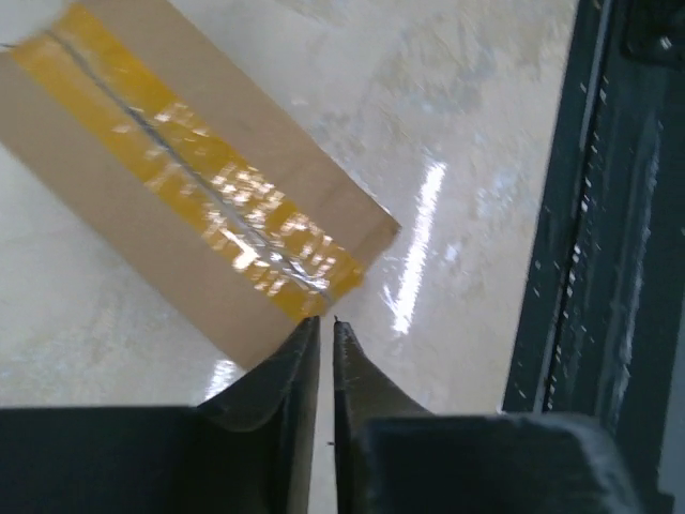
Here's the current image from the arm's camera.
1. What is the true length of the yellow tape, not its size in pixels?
About 19.6 centimetres
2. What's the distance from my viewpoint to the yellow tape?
About 20.6 centimetres
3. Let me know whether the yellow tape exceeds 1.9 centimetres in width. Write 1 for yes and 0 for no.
1
